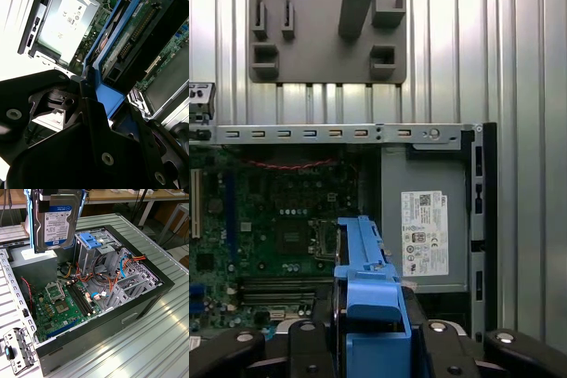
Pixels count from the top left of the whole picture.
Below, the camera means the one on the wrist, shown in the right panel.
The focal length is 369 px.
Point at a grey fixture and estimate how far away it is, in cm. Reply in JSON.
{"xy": [325, 19], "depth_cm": 47.8}
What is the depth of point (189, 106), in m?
0.350
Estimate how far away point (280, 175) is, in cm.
46.8
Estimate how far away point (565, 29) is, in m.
0.501
